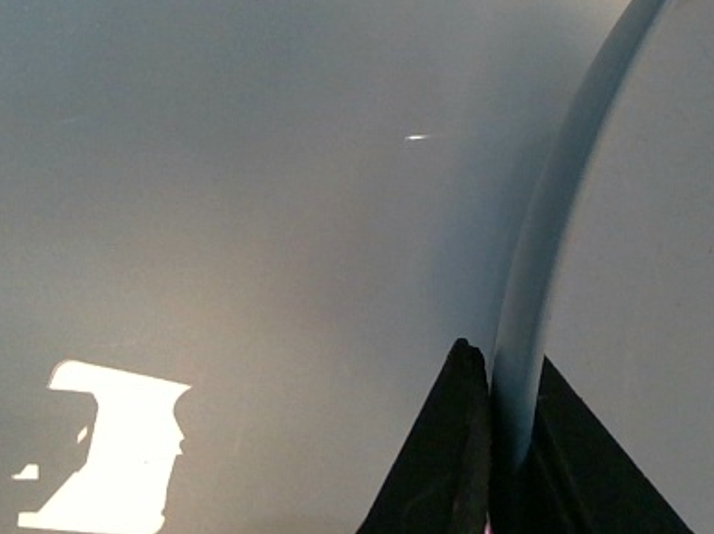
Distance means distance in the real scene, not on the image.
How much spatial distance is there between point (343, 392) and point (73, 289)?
146mm

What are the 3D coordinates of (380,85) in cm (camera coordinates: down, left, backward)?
(-10.1, -1.3, -40.5)

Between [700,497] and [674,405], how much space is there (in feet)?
0.071

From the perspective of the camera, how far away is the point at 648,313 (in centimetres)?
12.3

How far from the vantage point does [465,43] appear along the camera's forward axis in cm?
43.4

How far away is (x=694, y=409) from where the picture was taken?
5.14 inches

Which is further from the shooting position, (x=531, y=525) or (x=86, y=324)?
(x=86, y=324)

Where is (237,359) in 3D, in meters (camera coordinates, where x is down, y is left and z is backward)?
(0.044, 0.057, -0.369)

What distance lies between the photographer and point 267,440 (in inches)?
14.91

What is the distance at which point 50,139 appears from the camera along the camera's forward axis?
1.061 feet

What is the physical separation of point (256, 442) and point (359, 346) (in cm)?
7.3

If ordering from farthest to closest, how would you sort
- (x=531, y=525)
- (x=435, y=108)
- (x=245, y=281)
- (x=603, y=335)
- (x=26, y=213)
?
(x=435, y=108) > (x=245, y=281) > (x=26, y=213) > (x=603, y=335) > (x=531, y=525)

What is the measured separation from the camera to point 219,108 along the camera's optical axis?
1.184 feet

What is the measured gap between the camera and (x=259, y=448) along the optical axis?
377mm

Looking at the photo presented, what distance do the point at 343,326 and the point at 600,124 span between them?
1.056 ft

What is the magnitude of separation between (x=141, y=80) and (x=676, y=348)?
0.928 feet

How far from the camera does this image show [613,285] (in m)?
0.118

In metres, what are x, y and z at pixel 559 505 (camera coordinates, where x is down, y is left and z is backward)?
(0.023, -0.020, -0.071)

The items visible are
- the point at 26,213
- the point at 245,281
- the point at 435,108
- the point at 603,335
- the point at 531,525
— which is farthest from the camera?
the point at 435,108

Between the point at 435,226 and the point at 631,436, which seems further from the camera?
the point at 435,226

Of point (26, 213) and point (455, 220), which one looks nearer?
point (26, 213)

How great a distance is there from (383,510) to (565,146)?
0.047 metres

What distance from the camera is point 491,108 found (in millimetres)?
445
